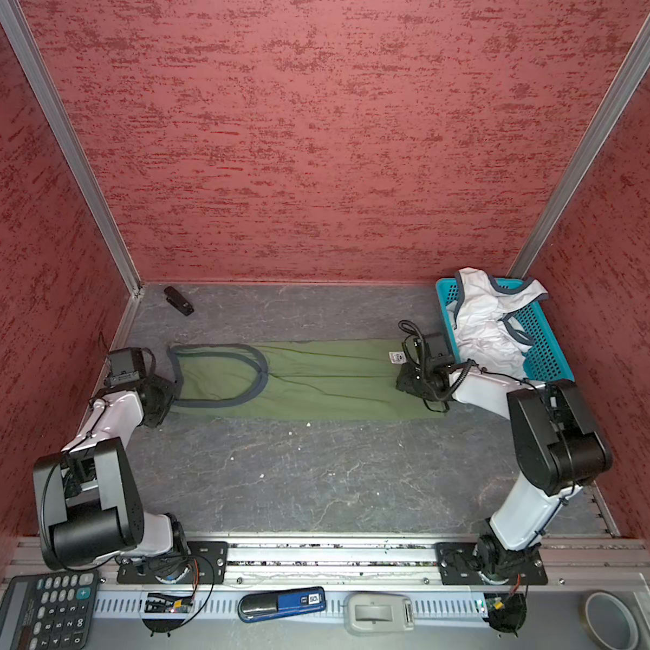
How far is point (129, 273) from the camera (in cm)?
121.9
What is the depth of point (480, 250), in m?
1.178
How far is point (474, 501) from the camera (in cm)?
83.7
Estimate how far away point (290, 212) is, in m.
1.061
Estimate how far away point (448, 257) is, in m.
1.191
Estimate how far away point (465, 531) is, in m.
0.798
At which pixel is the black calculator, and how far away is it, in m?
(38, 607), 0.684 m
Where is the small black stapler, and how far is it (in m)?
(172, 295), 1.171 m
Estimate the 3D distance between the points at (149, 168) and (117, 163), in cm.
7.7
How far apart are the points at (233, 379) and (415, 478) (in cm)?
49.4
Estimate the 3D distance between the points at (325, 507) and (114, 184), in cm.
93.4
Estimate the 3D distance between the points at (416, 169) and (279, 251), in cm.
43.7
